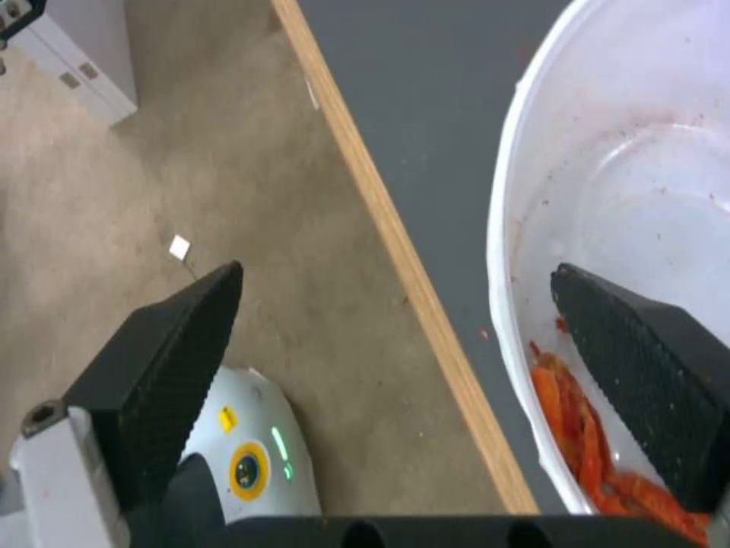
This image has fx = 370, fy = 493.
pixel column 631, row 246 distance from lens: 22.6 cm
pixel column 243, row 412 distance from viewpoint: 79.5 cm
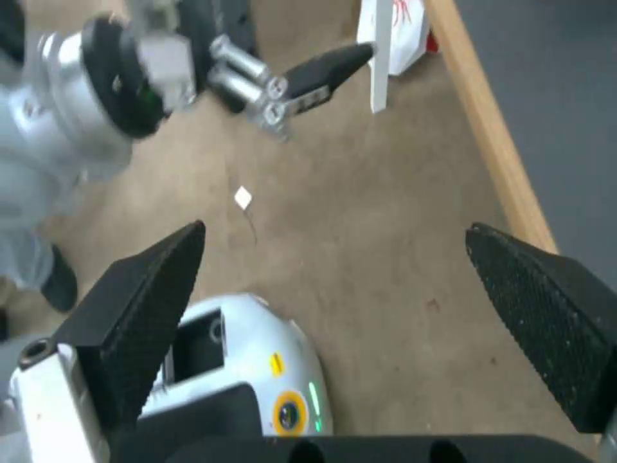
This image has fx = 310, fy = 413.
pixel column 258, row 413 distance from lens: 76.7 cm
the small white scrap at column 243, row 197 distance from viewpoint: 121.2 cm
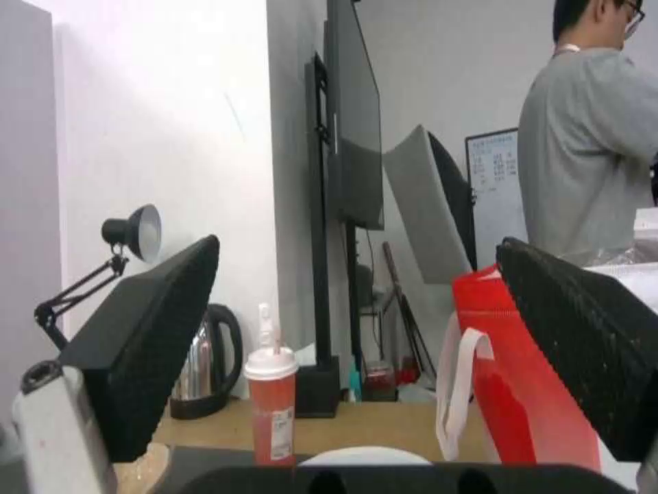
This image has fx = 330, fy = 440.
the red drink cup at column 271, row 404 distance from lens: 51.7 cm
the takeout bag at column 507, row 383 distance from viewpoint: 31.9 cm
